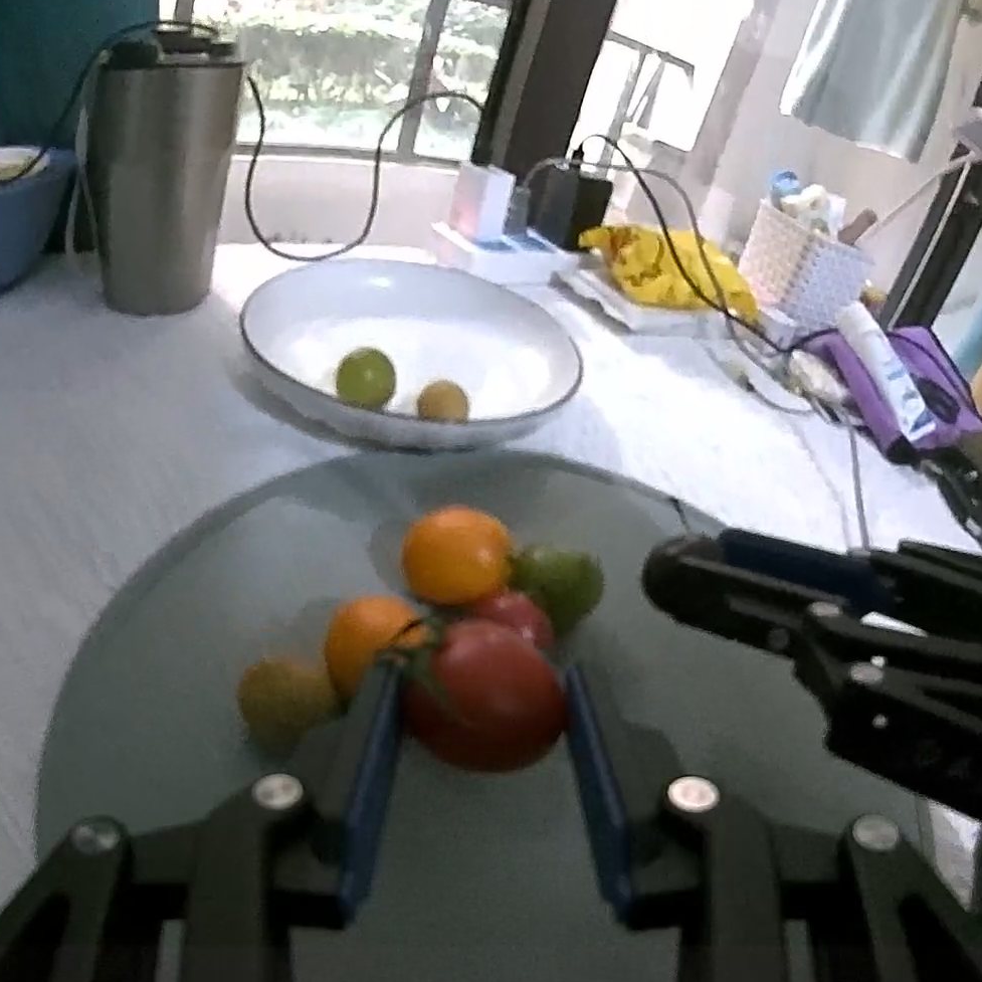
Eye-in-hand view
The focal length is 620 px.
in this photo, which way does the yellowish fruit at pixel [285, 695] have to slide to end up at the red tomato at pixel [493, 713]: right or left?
Right
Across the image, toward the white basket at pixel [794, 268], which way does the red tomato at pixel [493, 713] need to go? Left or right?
Right
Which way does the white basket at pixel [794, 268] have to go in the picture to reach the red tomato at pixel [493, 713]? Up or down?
Down
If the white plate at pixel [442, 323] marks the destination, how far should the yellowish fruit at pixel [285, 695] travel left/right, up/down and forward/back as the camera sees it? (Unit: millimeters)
27mm right, 166mm up and 214mm forward
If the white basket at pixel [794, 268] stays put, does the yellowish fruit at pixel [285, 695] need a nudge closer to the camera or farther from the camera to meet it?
Farther
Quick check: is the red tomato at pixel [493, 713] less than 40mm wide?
Yes
